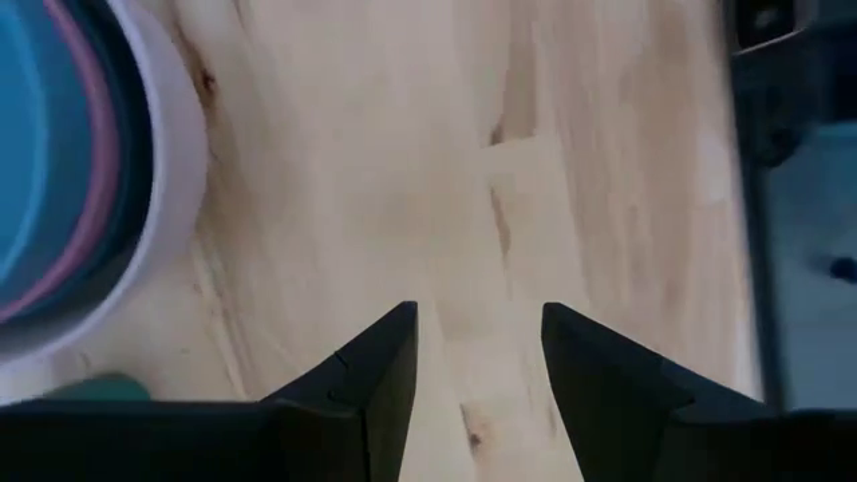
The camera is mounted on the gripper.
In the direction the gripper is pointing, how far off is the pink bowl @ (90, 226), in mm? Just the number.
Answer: 62
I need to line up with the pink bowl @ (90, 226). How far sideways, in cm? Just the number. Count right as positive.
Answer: -14.3
